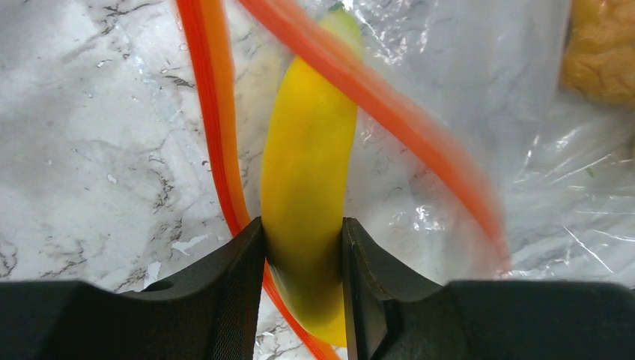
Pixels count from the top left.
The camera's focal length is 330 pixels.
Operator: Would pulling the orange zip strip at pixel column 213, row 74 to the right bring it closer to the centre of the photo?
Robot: Yes
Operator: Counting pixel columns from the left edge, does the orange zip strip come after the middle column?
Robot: No
